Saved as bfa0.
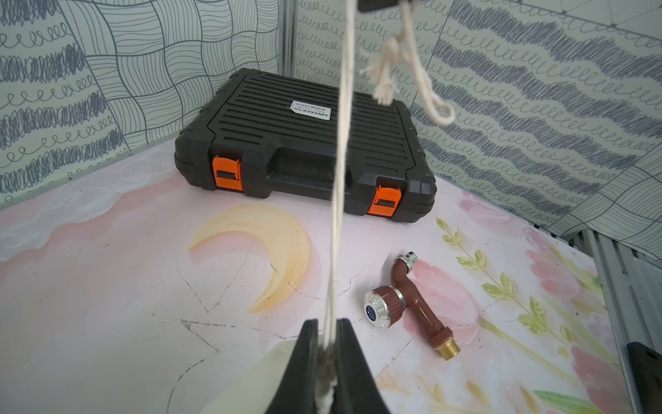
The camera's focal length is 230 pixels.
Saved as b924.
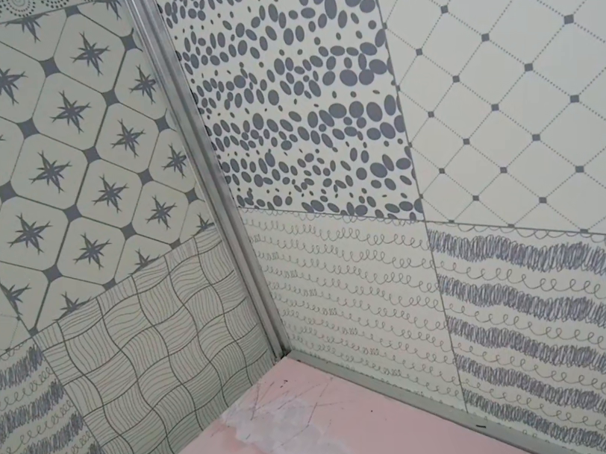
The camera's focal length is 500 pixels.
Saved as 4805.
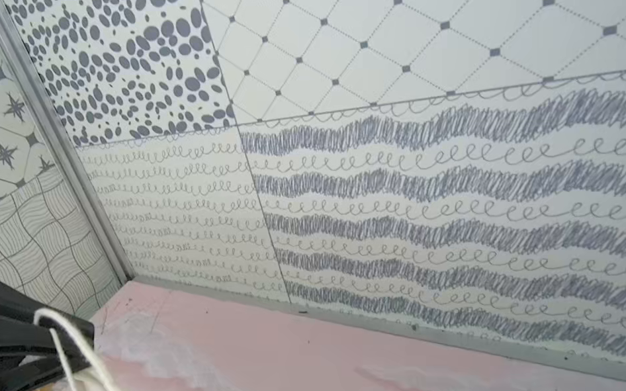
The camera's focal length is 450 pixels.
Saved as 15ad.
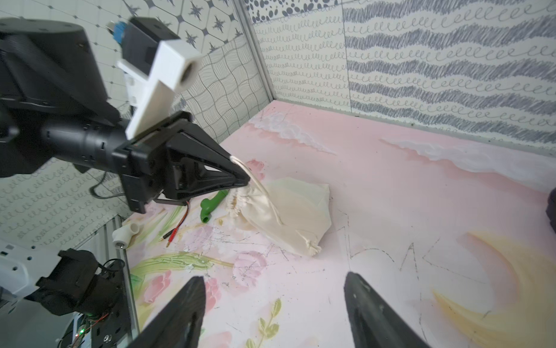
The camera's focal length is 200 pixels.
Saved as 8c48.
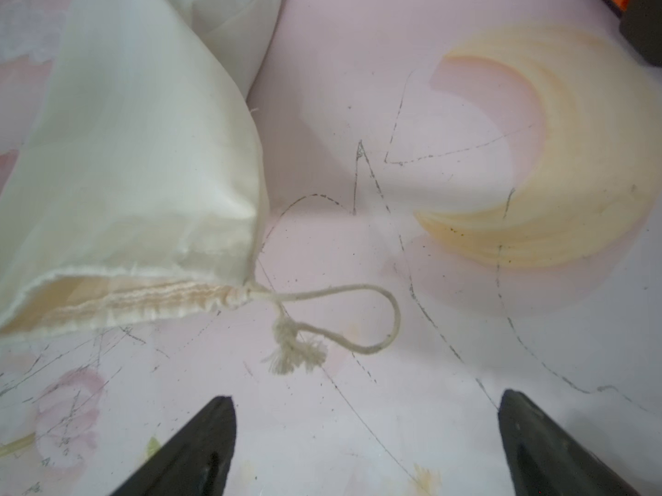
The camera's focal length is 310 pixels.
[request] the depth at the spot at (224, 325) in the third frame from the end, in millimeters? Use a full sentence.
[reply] The photo places the spot at (224, 325) in the third frame from the end at a depth of 660 millimetres.
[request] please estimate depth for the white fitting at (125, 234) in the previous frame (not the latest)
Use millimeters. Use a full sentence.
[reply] The white fitting at (125, 234) in the previous frame (not the latest) appears at a camera distance of 556 millimetres.
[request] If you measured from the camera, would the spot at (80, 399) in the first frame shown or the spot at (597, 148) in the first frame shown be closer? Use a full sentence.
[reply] Between the spot at (80, 399) in the first frame shown and the spot at (597, 148) in the first frame shown, the one that comes first in depth is the spot at (80, 399) in the first frame shown.
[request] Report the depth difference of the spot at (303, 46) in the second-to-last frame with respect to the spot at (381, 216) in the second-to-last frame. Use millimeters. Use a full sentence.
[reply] How much farther the spot at (303, 46) in the second-to-last frame is than the spot at (381, 216) in the second-to-last frame from the camera: 246 millimetres.
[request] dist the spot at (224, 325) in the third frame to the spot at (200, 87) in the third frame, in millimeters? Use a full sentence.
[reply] Measured in 3D, the distance from the spot at (224, 325) in the third frame to the spot at (200, 87) in the third frame is 327 millimetres.
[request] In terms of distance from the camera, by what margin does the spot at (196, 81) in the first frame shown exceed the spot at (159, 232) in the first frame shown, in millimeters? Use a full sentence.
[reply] Subtracting the depth of the spot at (159, 232) in the first frame shown from that of the spot at (196, 81) in the first frame shown gives 149 millimetres.
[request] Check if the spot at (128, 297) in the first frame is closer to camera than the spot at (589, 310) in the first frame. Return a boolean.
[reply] true
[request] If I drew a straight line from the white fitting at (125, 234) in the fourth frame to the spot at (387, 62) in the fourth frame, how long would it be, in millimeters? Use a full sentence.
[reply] The white fitting at (125, 234) in the fourth frame and the spot at (387, 62) in the fourth frame sit about 805 millimetres from each other.
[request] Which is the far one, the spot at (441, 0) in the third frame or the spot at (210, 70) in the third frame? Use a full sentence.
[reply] Of the two, the spot at (441, 0) in the third frame and the spot at (210, 70) in the third frame, the farther is the spot at (210, 70) in the third frame.
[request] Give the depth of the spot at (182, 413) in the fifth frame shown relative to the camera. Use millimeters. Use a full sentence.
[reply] Relative to the camera, the spot at (182, 413) in the fifth frame shown sits at a depth of 228 millimetres.
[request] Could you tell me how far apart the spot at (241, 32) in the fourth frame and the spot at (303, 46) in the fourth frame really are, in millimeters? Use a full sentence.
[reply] The estimated distance from the spot at (303, 46) in the fourth frame to the spot at (241, 32) in the fourth frame is 277 millimetres.
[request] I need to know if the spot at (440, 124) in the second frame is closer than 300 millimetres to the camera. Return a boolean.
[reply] false
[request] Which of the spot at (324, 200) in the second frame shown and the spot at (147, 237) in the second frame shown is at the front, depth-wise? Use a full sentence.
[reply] Checking the spot at (324, 200) in the second frame shown against the spot at (147, 237) in the second frame shown, the one with less depth is the spot at (324, 200) in the second frame shown.
